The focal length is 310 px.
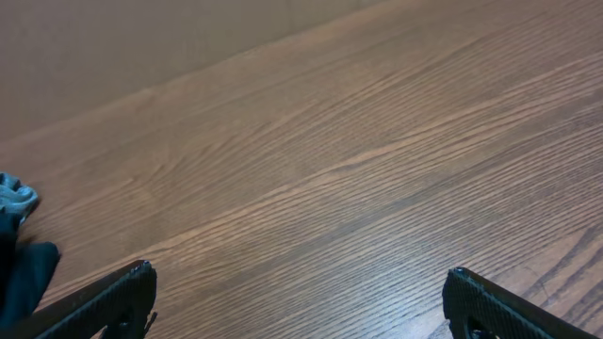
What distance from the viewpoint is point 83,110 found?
54.5 cm

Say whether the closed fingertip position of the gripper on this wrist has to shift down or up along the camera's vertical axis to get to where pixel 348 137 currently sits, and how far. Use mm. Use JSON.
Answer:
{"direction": "up", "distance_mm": 72}

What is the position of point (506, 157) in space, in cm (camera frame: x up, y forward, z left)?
(1.2, 28.5, -19.1)

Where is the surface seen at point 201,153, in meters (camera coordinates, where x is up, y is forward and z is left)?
(0.021, 0.385, 0.128)

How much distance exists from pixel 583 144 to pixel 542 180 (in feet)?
0.21

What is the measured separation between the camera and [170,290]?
0.26 meters

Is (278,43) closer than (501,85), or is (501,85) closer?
(501,85)

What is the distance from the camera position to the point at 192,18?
52.1 cm

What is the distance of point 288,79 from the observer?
473 millimetres

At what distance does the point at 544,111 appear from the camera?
12.48 inches

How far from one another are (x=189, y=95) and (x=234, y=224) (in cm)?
30.0

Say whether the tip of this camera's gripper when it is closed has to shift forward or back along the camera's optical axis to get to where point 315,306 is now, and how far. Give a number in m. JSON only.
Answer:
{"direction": "forward", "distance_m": 0.130}

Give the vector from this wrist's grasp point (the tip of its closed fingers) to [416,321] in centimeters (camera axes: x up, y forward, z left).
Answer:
(-6.8, 11.0, -7.8)

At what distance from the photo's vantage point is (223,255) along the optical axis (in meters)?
0.27

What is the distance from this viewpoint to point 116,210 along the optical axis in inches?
13.51

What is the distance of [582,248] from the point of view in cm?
21.6

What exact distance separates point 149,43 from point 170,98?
103 mm

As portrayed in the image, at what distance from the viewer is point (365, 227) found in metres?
0.26

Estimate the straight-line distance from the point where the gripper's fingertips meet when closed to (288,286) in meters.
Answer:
0.16

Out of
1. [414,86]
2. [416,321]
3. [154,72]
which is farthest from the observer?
[154,72]

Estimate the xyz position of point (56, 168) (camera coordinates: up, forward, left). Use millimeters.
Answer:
(3, 434, 353)

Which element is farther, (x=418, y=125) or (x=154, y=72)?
(x=154, y=72)

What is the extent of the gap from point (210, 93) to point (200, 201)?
23.5 centimetres

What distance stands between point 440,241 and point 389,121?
0.533 feet

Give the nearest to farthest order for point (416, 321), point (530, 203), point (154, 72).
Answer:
1. point (416, 321)
2. point (530, 203)
3. point (154, 72)

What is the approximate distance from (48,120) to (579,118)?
0.76 m

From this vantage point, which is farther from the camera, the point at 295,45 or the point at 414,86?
the point at 295,45
